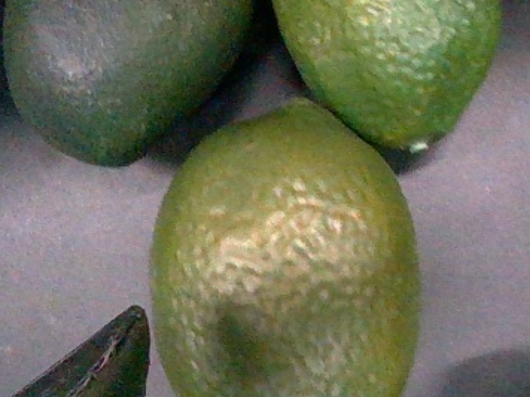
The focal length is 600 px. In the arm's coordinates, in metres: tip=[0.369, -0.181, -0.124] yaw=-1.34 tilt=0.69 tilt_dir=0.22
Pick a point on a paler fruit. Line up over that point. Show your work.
Paler fruit: at (283, 283)
Spot straight below the gripper: (377, 325)
Gap right in the image ≈ -0.021 m
Gap up in the image ≈ 0.009 m
Image right, in the arm's axes = (cos(yaw), sin(yaw)) = (cos(-1.34), sin(-1.34)) = (0.229, -0.973)
Image up, in the arm's axes = (-sin(yaw), cos(yaw)) = (0.973, 0.229)
Move = gap right × image right + gap up × image up = -0.021 × (0.229, -0.973) + 0.009 × (0.973, 0.229) = (0.004, 0.022) m
Target = tip + move = (0.369, -0.181) + (0.004, 0.022) = (0.373, -0.159) m
Length of the move = √(0.004² + 0.022²) = 0.022 m
Already lined up (within 0.02 m)? 0.022 ≥ 0.02, so no
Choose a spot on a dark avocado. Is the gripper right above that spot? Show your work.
Dark avocado: at (127, 0)
Spot straight below the gripper: (377, 325)
Gap right in the image ≈ -0.057 m
Gap up in the image ≈ 0.071 m
Image right, in the arm's axes = (cos(yaw), sin(yaw)) = (cos(-1.34), sin(-1.34)) = (0.229, -0.973)
Image up, in the arm's axes = (-sin(yaw), cos(yaw)) = (0.973, 0.229)
Move = gap right × image right + gap up × image up = -0.057 × (0.229, -0.973) + 0.071 × (0.973, 0.229) = (0.056, 0.072) m
Target = tip + move = (0.369, -0.181) + (0.056, 0.072) = (0.425, -0.109) m
Length of the move = √(0.056² + 0.072²) = 0.091 m
Lined up (within 0.02 m)? 0.091 ≥ 0.02, so no
